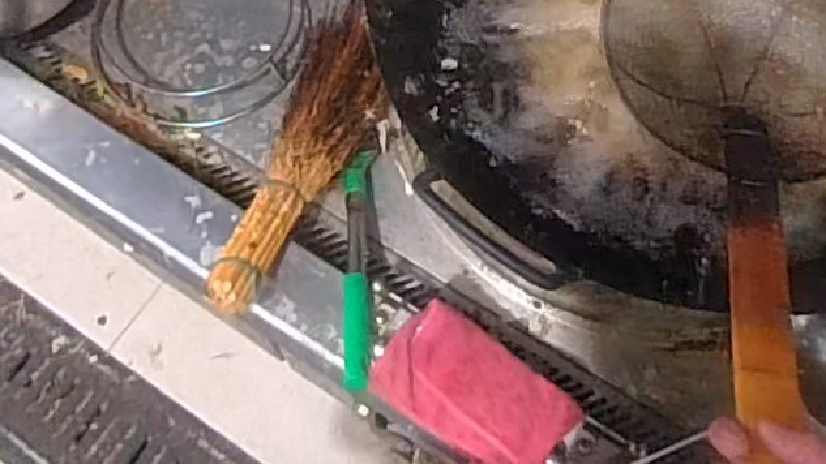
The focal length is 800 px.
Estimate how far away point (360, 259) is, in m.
0.77
